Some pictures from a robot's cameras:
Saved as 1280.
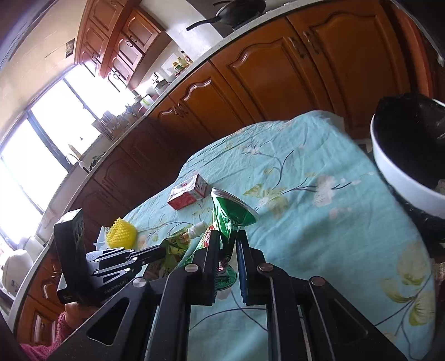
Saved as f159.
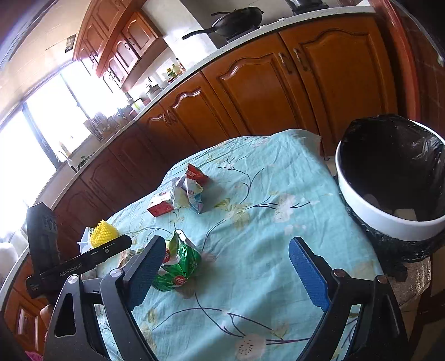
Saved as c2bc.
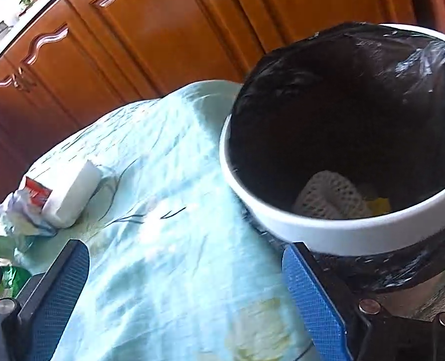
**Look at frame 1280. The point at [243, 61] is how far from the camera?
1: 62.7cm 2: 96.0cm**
1: 62.7cm

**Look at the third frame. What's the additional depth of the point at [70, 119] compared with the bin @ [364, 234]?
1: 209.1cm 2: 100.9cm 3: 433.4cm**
2: 100.9cm

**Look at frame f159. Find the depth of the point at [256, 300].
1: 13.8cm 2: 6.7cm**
1: 13.8cm

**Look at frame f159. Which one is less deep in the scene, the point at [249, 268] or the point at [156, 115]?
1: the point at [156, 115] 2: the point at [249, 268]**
2: the point at [249, 268]

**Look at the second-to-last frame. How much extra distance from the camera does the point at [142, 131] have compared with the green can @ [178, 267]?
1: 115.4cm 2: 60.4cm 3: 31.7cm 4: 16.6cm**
1: 115.4cm

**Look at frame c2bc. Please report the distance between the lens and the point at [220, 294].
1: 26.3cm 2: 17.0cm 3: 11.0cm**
2: 17.0cm

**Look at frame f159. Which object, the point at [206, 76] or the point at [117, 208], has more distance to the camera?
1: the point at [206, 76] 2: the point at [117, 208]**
2: the point at [117, 208]

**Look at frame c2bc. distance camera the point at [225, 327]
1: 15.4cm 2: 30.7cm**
1: 15.4cm

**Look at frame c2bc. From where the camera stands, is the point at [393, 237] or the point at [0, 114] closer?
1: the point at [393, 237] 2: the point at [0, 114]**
1: the point at [393, 237]

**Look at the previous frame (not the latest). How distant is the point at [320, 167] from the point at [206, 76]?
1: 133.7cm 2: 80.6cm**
2: 80.6cm

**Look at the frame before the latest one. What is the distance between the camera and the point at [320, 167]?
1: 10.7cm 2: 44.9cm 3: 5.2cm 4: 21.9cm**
4: 21.9cm

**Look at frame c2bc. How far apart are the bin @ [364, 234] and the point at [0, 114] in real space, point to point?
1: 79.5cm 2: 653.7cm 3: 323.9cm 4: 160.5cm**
4: 160.5cm

